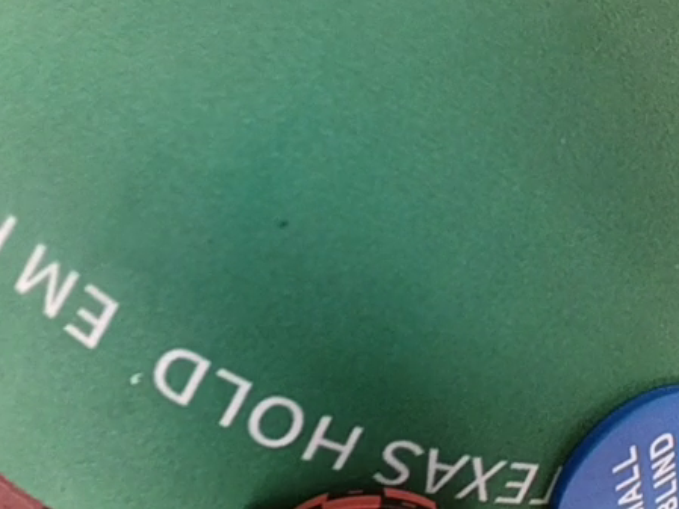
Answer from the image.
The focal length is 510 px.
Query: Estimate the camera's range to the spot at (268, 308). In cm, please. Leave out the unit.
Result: 8.1
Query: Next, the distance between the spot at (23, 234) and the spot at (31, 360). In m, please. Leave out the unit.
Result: 0.023
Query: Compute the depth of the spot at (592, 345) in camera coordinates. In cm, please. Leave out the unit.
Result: 8.6
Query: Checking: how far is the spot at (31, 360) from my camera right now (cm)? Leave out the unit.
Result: 8.2
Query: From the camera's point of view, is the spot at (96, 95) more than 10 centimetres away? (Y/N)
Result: N
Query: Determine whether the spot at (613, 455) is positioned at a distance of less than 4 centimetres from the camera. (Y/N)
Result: N
